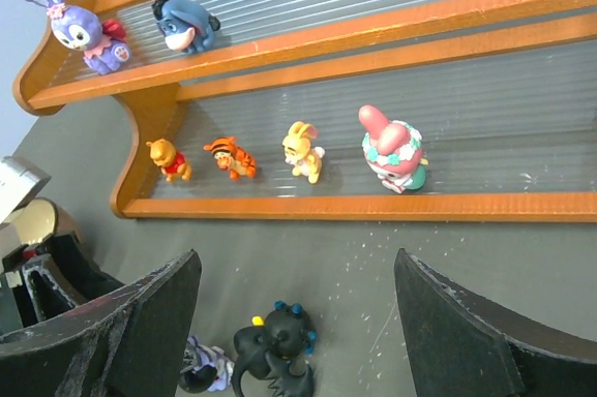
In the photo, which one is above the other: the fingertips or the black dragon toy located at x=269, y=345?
the fingertips

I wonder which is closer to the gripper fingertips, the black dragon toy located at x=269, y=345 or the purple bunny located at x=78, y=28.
the black dragon toy

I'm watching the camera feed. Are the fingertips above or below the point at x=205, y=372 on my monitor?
above

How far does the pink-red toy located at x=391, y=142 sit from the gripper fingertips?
160 mm

